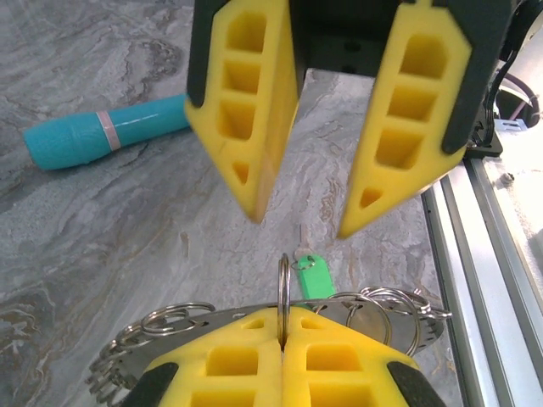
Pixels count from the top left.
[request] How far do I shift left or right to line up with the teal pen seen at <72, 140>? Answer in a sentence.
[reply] Centering the tool tip on the teal pen calls for a sideways translation of 0.179 metres to the left.
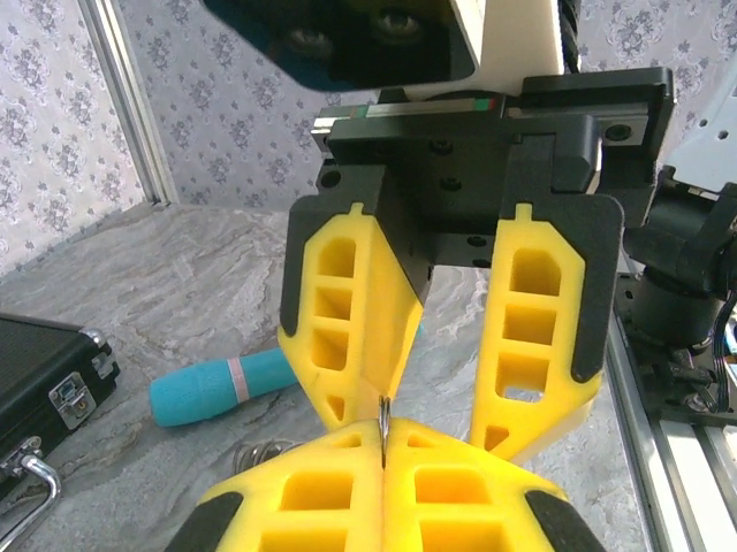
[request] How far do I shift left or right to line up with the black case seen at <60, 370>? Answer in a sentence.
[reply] Centering the tool tip on the black case calls for a sideways translation of 0.242 metres to the left.
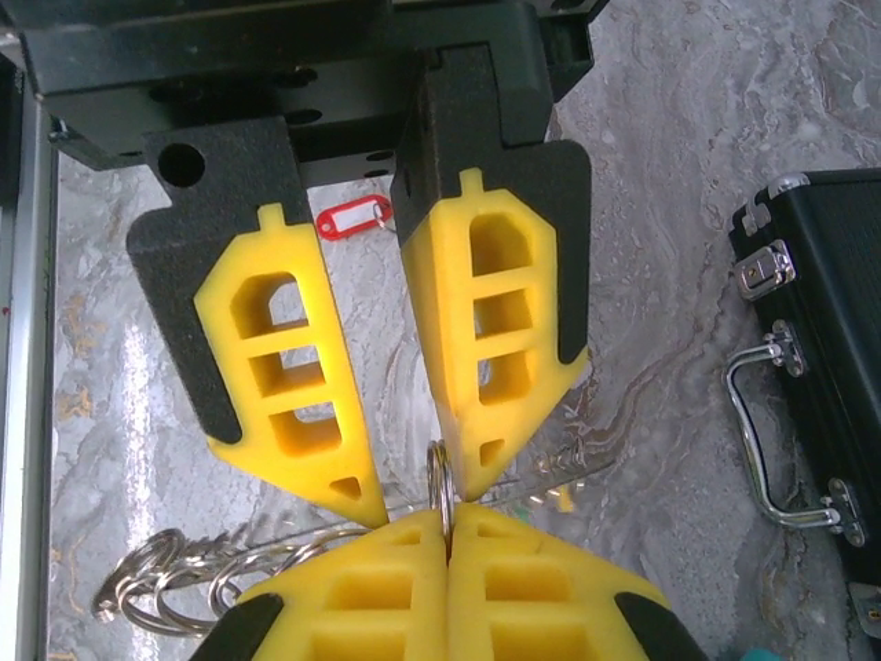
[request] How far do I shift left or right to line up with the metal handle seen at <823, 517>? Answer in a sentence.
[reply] Centering the tool tip on the metal handle seen at <823, 517> calls for a sideways translation of 0.208 metres to the right.
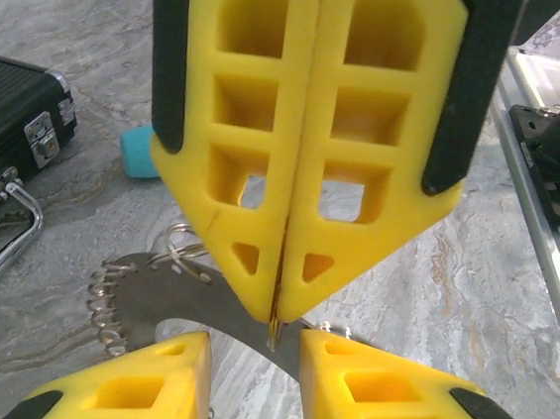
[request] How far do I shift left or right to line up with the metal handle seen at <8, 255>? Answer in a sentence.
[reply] Centering the tool tip on the metal handle seen at <8, 255> calls for a sideways translation of 0.164 metres to the left.
